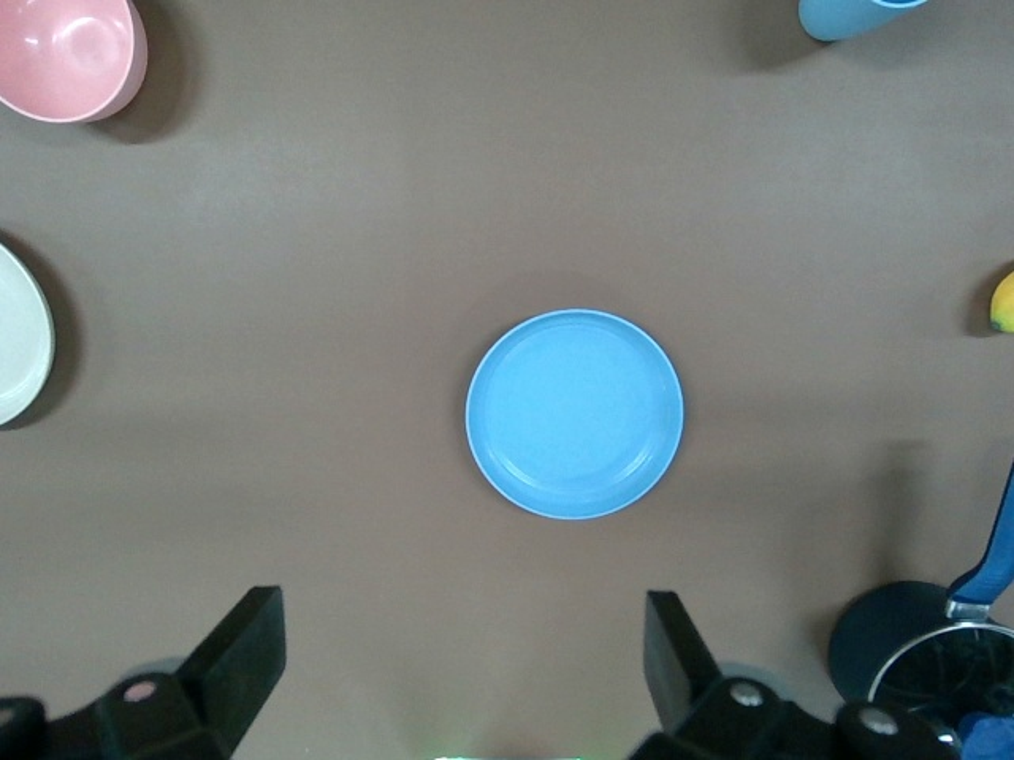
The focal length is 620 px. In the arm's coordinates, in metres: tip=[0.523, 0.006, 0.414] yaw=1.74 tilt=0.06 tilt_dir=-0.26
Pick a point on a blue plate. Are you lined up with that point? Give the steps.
Blue plate: at (572, 412)
Where the gripper would land: (506, 370)
Offset right in the image ≈ 0.062 m
Offset up in the image ≈ -0.041 m
Image right, in the arm's axes = (cos(yaw), sin(yaw)) = (cos(1.74), sin(1.74)) = (-0.168, 0.986)
Image up, in the arm's axes = (-sin(yaw), cos(yaw)) = (-0.986, -0.168)
Move = offset right · image right + offset up · image up = 0.062 · (-0.168, 0.986) + (-0.041) · (-0.986, -0.168) = (0.030, 0.068) m
Target = tip + move = (0.523, 0.006) + (0.030, 0.068) = (0.553, 0.074) m
Distance to move = √(0.030² + 0.068²) = 0.074 m
Lined up (within 0.02 m)? 0.074 ≥ 0.02, so no
